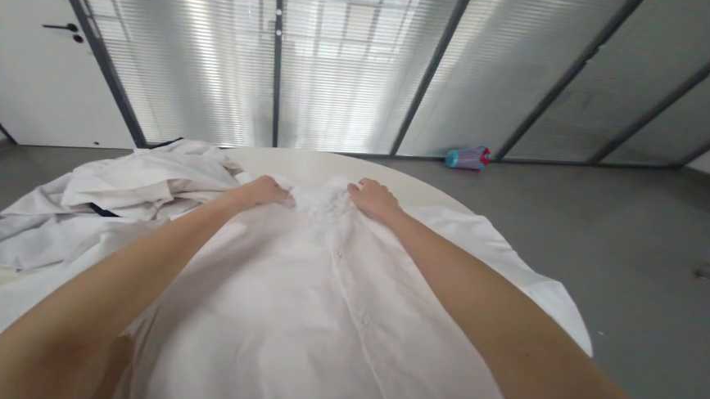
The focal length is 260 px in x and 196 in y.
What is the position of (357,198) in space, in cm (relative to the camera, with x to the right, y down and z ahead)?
(0.2, -0.3, 47.2)

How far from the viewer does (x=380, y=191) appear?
1.471 feet

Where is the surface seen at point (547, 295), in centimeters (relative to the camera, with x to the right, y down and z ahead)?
(25.2, 17.2, 40.0)

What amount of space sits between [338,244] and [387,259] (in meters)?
0.076

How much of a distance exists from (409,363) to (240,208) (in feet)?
0.970

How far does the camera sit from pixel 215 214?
279 mm

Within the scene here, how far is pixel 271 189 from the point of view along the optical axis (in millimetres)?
377

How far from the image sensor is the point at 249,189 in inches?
12.93

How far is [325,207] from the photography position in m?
0.456

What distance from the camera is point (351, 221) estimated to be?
0.446 m

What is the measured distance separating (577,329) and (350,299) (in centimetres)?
30.5

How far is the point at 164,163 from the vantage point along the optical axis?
38.0 centimetres

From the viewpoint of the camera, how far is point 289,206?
41.5cm

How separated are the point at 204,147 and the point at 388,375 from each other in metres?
0.580

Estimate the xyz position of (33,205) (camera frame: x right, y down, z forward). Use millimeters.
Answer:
(-529, 13, 335)

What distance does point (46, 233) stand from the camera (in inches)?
12.41
